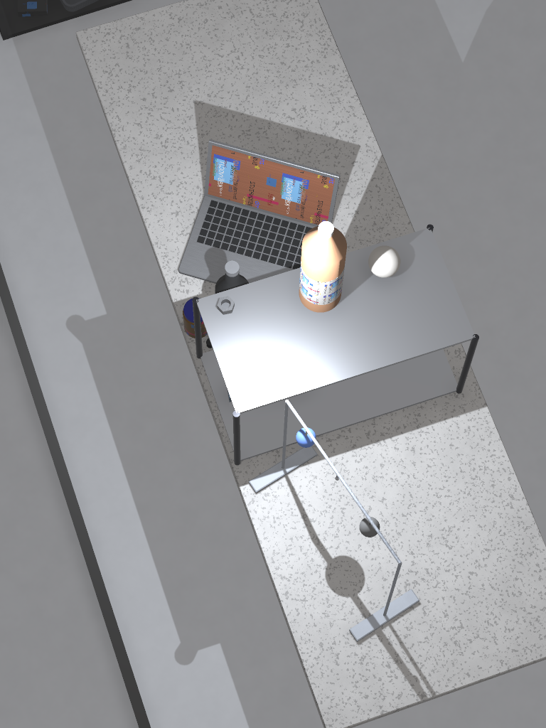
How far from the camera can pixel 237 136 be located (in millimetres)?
4210

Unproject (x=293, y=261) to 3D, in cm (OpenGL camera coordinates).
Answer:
(4.6, 23.4, -408.2)

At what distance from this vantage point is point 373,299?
12.205ft

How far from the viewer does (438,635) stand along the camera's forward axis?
149.04 inches

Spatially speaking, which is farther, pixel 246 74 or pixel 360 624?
pixel 246 74

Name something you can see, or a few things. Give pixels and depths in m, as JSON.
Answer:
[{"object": "ball", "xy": [368, 527], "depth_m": 3.449}, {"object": "laptop", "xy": [255, 214], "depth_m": 4.123}]

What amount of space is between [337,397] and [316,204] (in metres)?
0.445

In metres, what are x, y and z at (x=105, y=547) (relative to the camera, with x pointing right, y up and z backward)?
(-0.436, -0.476, -4.674)

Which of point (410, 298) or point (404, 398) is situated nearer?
point (410, 298)

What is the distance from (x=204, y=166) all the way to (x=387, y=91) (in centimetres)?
115.6

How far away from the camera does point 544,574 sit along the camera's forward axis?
3837mm

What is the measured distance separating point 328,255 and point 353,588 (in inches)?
30.37

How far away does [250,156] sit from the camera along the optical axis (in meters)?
3.988

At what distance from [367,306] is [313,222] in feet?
1.485

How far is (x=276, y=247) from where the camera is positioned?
13.430 feet

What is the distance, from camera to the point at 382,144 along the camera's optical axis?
16.770 ft

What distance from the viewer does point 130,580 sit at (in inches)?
182.77
